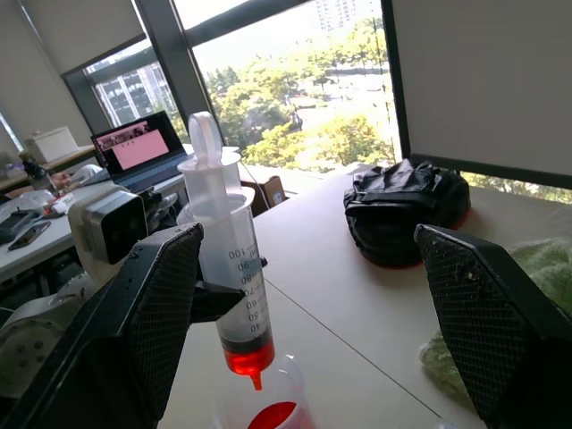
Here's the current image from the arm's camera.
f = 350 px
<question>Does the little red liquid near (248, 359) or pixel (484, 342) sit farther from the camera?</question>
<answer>The little red liquid near (248, 359) is deeper.</answer>
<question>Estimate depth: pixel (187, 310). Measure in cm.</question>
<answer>Around 8.6 centimeters.</answer>
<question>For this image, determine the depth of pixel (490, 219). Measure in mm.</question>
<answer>I'd say 550 millimeters.</answer>
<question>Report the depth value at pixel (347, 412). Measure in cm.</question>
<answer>About 35.1 centimeters from the camera.</answer>
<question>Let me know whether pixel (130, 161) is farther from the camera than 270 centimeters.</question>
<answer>no</answer>
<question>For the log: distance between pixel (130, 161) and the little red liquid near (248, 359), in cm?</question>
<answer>I get 110.8 centimeters.</answer>
